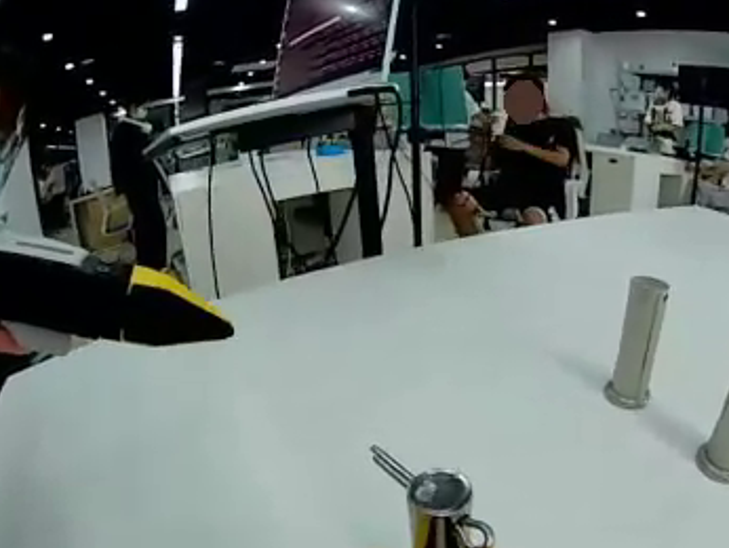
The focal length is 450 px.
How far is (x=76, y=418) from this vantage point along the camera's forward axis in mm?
228

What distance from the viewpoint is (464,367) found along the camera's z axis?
0.788 feet

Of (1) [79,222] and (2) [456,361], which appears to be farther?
(1) [79,222]

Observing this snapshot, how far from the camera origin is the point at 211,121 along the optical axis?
0.392 m

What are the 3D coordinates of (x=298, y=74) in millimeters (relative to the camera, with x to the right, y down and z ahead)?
(-111, -320, 658)

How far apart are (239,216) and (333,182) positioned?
16.61 inches

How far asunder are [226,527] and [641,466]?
17.4 cm

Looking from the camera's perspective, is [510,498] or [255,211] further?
[255,211]

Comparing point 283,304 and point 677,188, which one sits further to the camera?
point 677,188

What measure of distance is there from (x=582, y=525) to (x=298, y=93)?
67.1cm

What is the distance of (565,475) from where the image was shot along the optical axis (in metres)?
0.152

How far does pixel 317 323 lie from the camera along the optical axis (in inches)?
12.48

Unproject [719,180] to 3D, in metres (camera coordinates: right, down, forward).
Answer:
(2.849, -0.954, 2.792)

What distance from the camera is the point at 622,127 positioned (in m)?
4.697

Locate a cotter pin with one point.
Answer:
(395, 471)

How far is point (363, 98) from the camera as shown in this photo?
46.7 cm

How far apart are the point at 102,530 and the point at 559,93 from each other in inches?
251.64

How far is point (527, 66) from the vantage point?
538.9 centimetres
